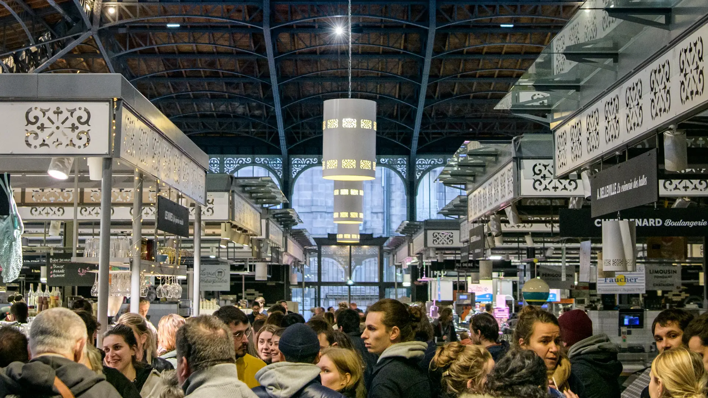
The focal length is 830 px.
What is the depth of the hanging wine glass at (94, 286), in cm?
869.5
